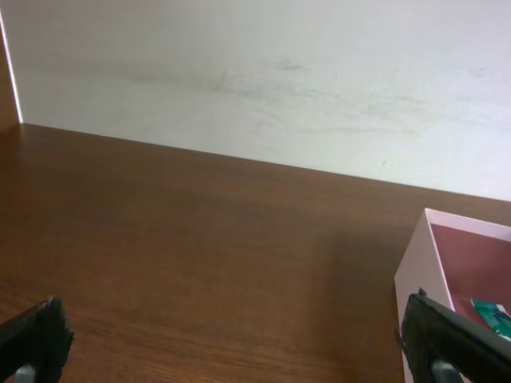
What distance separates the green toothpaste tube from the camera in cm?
roughly 33.5 centimetres

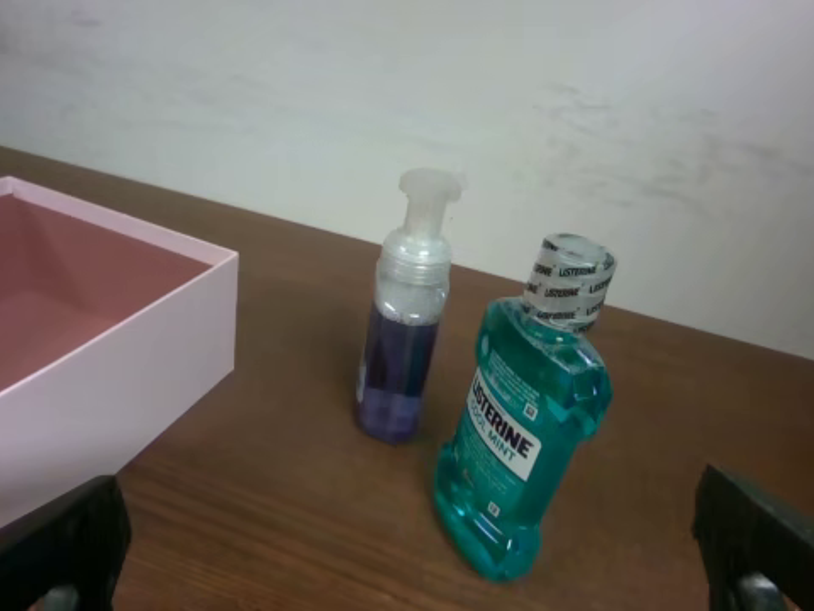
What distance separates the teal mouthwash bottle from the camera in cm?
roughly 23.0 centimetres

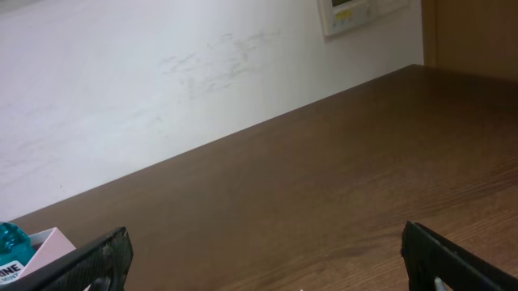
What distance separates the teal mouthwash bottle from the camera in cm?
roughly 27.3 centimetres

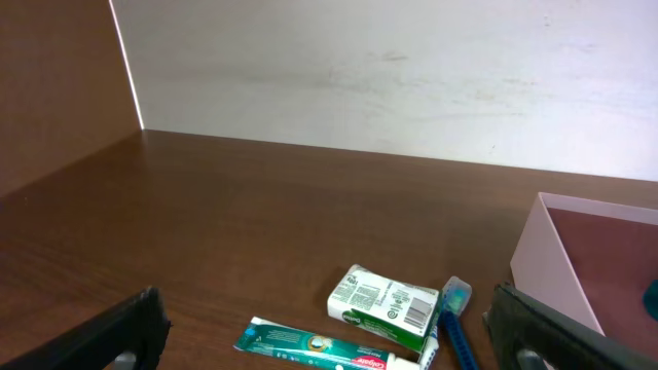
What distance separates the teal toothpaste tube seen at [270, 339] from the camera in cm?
roughly 26.8 centimetres

